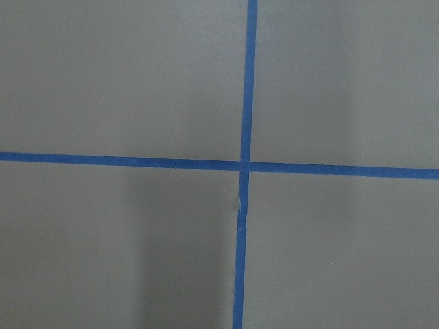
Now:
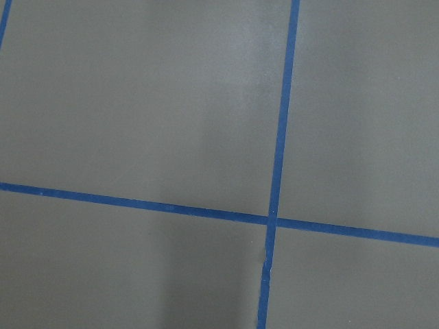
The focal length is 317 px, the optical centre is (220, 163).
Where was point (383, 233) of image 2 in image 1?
[364, 169]
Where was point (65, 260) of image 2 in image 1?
[26, 226]
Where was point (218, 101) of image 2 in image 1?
[176, 37]
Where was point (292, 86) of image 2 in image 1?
[259, 12]
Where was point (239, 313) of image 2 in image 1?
[216, 265]
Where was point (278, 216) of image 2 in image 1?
[250, 160]
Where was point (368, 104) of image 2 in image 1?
[344, 26]
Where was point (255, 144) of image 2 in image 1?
[221, 83]
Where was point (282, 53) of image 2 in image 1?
out of view
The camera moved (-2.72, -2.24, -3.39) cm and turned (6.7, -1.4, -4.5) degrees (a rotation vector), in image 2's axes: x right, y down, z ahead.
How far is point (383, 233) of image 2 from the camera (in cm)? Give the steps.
Match in image 1: (364, 169)
Lens distortion: small
Without the rotation = (364, 169) rotated by (-6.7, 1.4, 4.5) degrees = (373, 218)
Disparity in y = 218 - 233 = -15 px
Pixels from centre = 218 - 163 = 55 px
Depth = (focal length · move down - pixels from centre · move ahead) / disparity = (317 · (-2.24) - 55 · (-3.39)) / (-15) = (-710.08 - (-186.45)) / (-15) = -523.63 / (-15) = 34.9 cm
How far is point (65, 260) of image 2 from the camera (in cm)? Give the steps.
Match in image 1: (26, 226)
Lens distortion: small
Without the rotation = (26, 226) rotated by (-6.7, 1.4, 4.5) degrees = (25, 249)
Disparity in x = 25 - 65 = -40 px
Pixels from centre = 25 - 220 = -195 px
Depth = (focal length · move right - pixels from centre · move ahead) / disparity = (317 · (-2.72) - (-195) · (-3.39)) / (-40) = (-862.24 - 661.05) / (-40) = -1523.29 / (-40) = 38.1 cm
